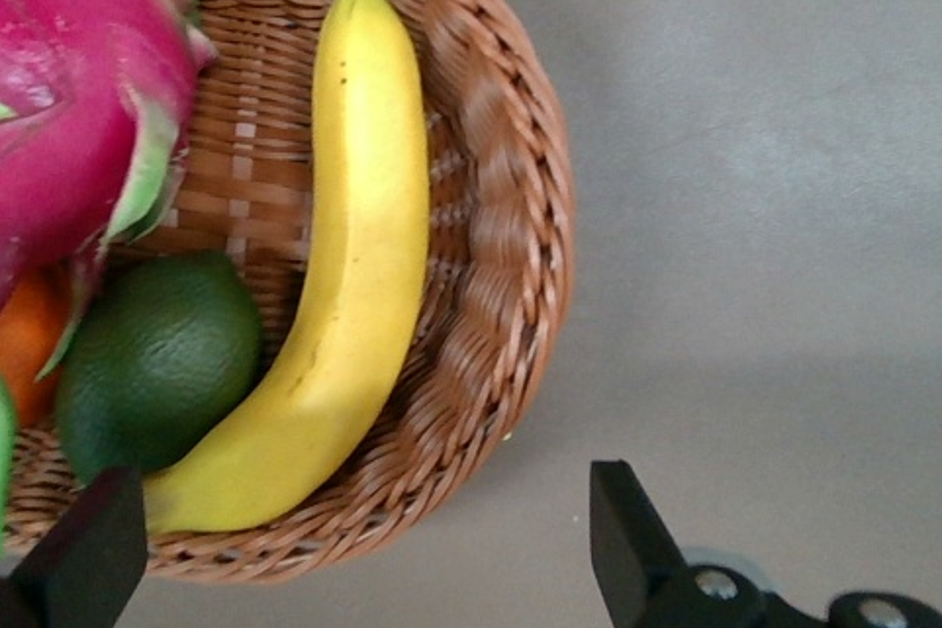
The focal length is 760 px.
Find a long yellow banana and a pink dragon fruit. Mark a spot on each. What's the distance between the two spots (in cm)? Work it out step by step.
Long yellow banana: at (306, 415), depth ≈ 24.5 cm
Pink dragon fruit: at (14, 83), depth ≈ 21.9 cm
Offset in the image plane ≈ 13.2 cm
Depth offset = 24.5 − 21.9 = 2.6 cm
Straight-line distance = √(offset in the image plane² + depth offset²) = √(13.2² + 2.6²) = 13.5 cm
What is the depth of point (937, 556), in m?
0.286
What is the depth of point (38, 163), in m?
0.226
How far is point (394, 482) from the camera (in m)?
0.245
